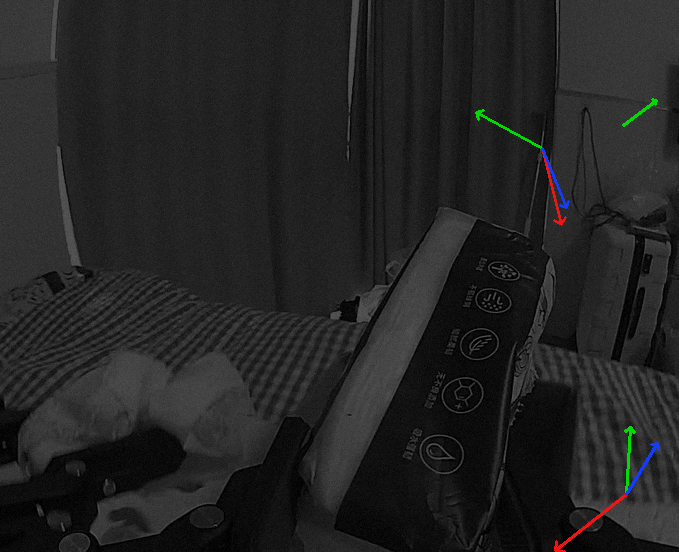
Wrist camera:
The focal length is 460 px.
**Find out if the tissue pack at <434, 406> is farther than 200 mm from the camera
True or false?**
False

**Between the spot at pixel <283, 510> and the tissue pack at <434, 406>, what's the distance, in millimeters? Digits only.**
41

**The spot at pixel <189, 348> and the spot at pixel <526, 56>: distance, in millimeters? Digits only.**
1924

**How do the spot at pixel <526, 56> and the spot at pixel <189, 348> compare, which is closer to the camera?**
spot at pixel <189, 348>

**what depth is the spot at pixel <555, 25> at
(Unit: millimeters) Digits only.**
1691

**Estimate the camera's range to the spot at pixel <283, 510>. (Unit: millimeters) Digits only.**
86

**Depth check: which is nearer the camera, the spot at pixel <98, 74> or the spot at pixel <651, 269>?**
spot at pixel <98, 74>

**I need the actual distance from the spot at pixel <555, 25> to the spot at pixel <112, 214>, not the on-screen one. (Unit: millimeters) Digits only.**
1913

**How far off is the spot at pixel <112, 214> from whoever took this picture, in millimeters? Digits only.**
1071

